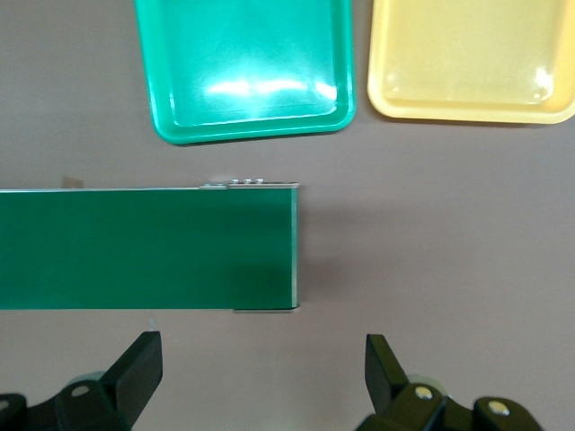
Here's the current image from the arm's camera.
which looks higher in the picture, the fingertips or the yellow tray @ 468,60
The yellow tray @ 468,60
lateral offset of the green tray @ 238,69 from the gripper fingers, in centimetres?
Left 5.1 cm
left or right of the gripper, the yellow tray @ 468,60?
Right
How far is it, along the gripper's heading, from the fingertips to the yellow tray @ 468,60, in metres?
0.294 m
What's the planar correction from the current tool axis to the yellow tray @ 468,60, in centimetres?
Right 23.8 cm; up 22.3 cm
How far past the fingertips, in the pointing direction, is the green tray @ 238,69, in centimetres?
30.1 cm
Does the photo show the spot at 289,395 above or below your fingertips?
Below
